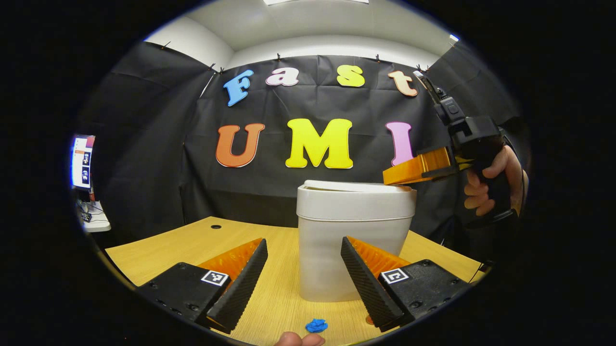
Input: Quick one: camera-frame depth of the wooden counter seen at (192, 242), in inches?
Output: It's roughly 15.2 inches from the lens.
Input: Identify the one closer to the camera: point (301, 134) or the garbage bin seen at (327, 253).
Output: The garbage bin seen at (327, 253) is nearer the lens.
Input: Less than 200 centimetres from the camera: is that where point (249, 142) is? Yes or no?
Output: Yes
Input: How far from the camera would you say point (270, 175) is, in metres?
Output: It's about 0.744 metres away.
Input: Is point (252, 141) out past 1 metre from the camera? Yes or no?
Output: No
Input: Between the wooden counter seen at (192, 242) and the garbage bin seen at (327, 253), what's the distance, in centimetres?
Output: They're about 49.8 centimetres apart.
